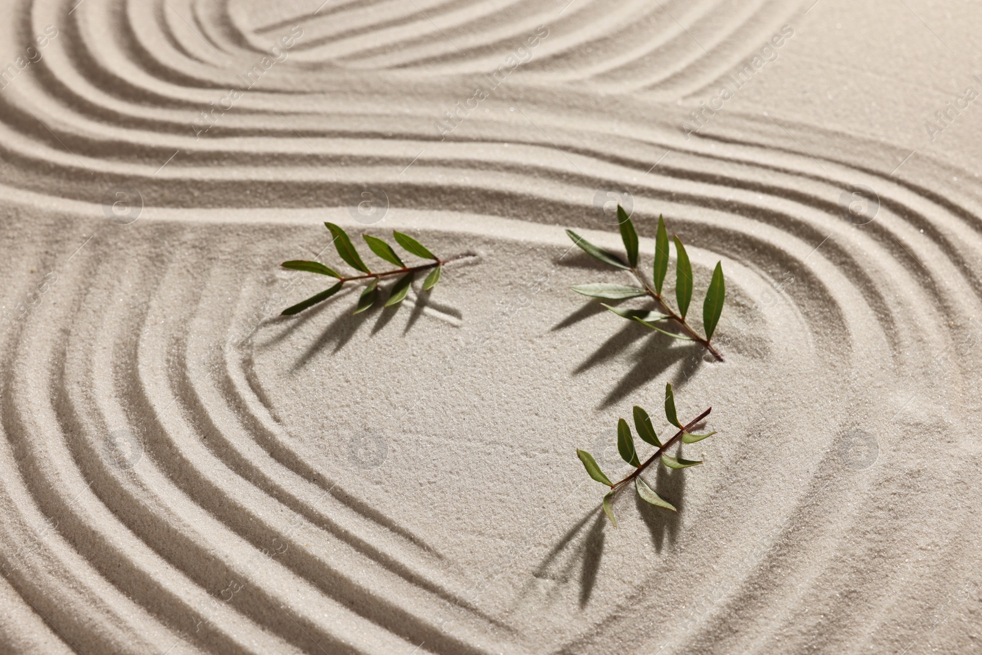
[request] Which one's longer overall, the reddish-brown stem at x=405, y=269 or the eucalyptus sprig at x=368, y=274?
[reply] The eucalyptus sprig.
[request] Depth reading at the eucalyptus sprig at x=368, y=274 (inches)? Round it. Write numbers in words.
[reply] Eighteen inches.
[request] Find the real distance, not the image one, between the thin twig at x=663, y=449 and the reddish-brown stem at x=405, y=269. Give it in inches. Round it. Write numbers in words.
[reply] Six inches.
